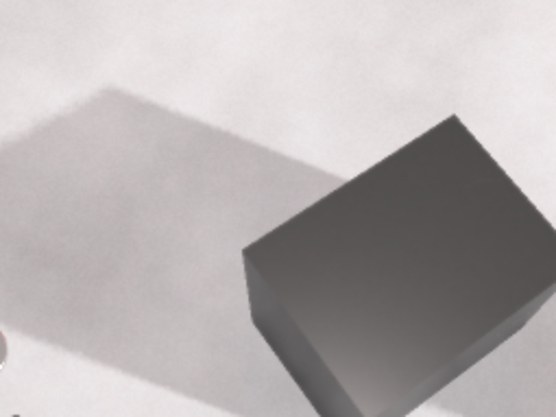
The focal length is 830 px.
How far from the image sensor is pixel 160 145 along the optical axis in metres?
0.238

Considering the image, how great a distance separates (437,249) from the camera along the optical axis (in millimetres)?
169

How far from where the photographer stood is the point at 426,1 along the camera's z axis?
0.845 ft

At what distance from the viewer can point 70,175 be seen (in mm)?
234

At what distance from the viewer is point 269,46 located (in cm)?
25.1

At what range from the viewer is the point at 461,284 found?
0.166 metres

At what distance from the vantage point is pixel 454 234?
170 mm

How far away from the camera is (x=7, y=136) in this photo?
0.239m
